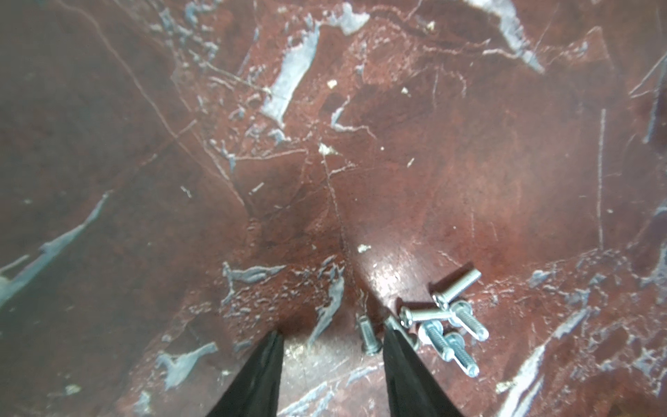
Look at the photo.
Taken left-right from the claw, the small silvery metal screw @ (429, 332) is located 4.3 centimeters right.
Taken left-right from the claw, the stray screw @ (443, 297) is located 4.7 centimeters right.
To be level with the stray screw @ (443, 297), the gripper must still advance 1.0 centimeters.
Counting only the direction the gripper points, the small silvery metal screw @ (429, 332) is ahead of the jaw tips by 0.6 centimeters.
